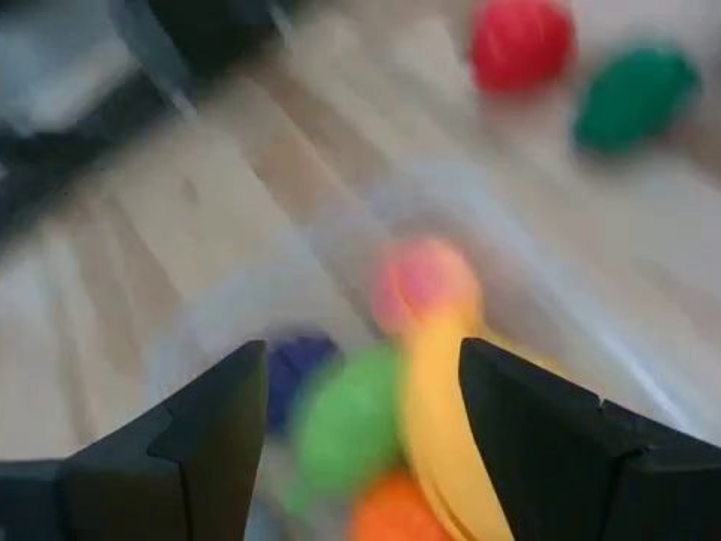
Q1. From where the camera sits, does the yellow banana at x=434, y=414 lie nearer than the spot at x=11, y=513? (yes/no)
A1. No.

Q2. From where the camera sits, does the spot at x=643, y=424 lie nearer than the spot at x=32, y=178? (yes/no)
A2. Yes.

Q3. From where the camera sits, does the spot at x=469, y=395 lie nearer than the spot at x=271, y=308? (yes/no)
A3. Yes.

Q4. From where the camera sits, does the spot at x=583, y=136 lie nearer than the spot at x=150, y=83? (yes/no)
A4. Yes.

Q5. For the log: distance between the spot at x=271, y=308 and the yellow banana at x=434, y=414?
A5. About 5.7 inches.

